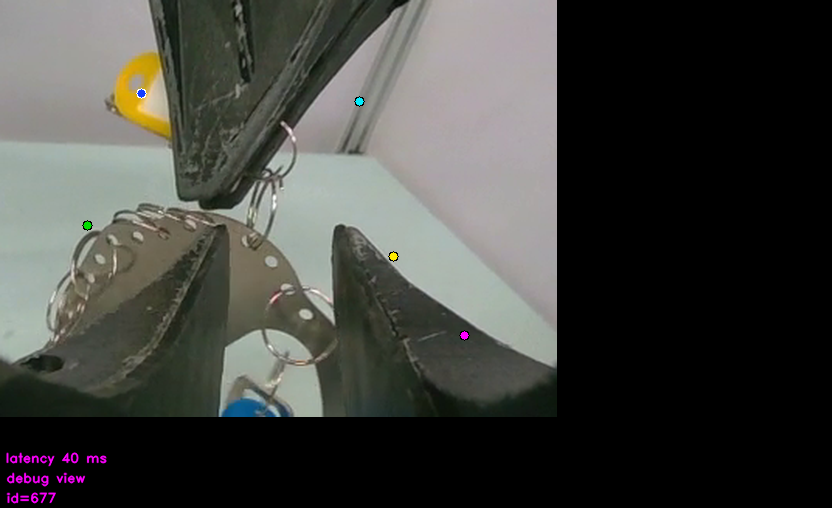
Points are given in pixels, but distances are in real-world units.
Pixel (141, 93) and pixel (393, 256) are 64.1 cm apart.
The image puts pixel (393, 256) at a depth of 80.3 cm.
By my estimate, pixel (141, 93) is 19.3 cm from the camera.
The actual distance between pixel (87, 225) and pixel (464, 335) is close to 60.4 cm.
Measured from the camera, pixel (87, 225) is 65.3 cm away.
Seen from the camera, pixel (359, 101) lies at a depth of 103.6 cm.
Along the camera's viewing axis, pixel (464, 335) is 8.7 cm out.
